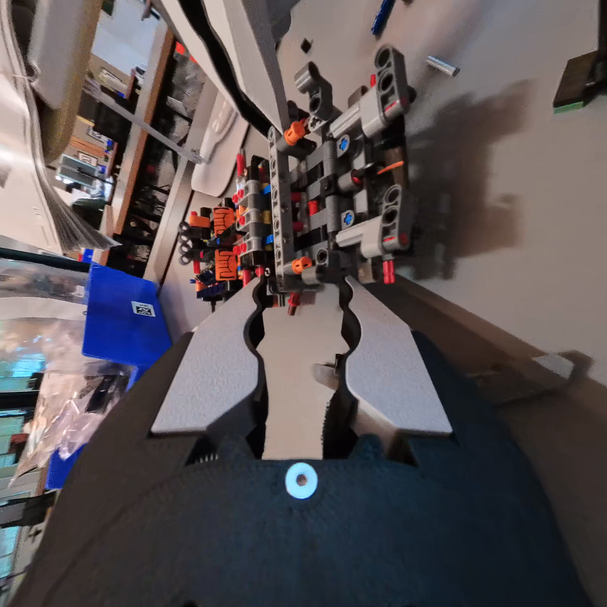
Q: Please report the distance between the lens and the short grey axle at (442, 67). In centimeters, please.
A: 13.4 centimeters.
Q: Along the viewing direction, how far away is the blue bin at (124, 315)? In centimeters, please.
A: I'd say 37.4 centimeters.
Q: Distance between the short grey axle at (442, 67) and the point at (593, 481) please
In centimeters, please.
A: 18.8 centimeters
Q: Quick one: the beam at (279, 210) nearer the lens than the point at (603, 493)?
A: no
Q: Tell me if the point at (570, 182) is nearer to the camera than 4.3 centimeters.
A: no
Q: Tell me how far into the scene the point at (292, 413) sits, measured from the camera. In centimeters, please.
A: The depth is 17.5 centimeters.
